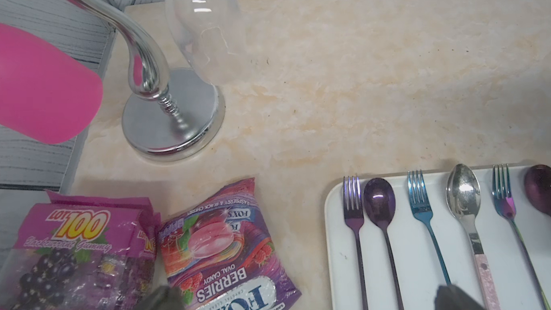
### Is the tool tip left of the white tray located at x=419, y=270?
Yep.

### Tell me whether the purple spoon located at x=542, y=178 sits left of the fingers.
Nope.

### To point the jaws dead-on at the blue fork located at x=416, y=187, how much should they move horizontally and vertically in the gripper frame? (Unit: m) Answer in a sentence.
It's 0.145 m to the right and 0.110 m down in the gripper's frame.

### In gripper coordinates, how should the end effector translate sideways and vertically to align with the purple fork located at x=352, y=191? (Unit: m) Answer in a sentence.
It's 0.067 m to the right and 0.114 m down in the gripper's frame.

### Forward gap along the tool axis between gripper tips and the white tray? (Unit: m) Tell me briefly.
About 0.142 m.

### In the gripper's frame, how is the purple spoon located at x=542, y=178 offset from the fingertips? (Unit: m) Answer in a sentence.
The gripper should go 0.294 m to the right, 0.097 m down and 0.206 m forward.

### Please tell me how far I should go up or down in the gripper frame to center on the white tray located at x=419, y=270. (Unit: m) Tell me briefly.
Go 0.167 m down.

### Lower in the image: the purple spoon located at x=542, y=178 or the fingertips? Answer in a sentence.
In the image, the fingertips appear lower than the purple spoon located at x=542, y=178.

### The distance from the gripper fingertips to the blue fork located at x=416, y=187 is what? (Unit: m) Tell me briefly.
Roughly 0.276 m.

